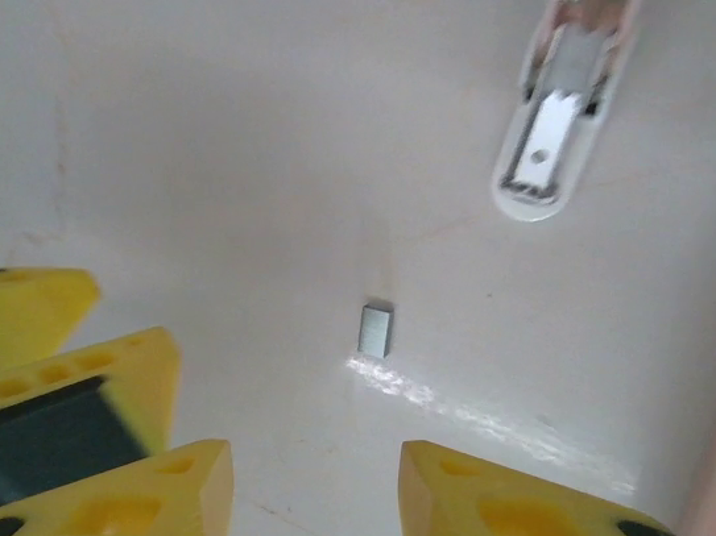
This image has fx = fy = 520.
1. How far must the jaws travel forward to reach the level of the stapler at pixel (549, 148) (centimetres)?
10.1 centimetres
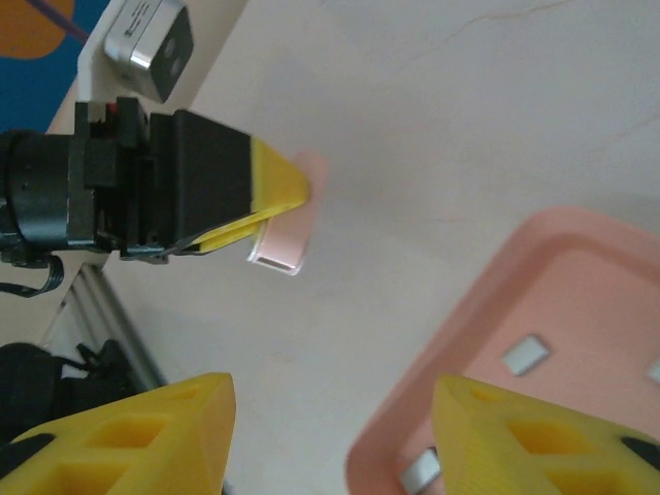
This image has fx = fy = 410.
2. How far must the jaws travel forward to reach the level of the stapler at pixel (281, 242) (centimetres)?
11.3 centimetres
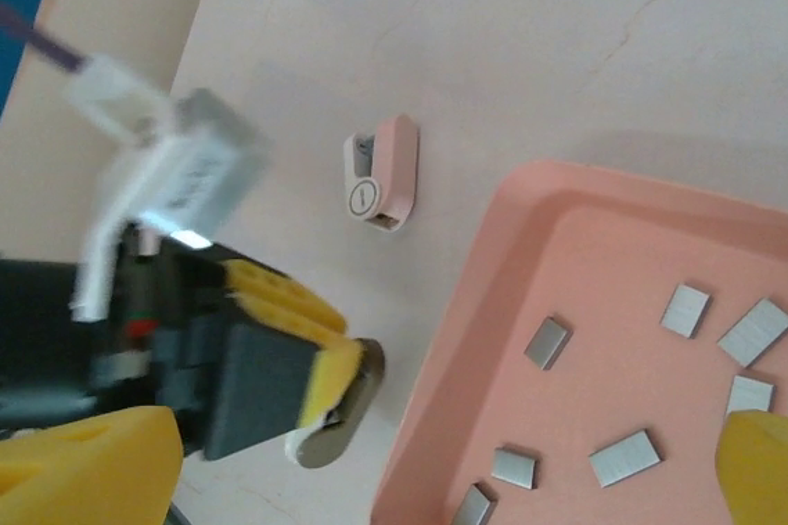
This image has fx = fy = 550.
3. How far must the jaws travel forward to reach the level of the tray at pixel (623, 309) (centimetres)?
11.8 centimetres
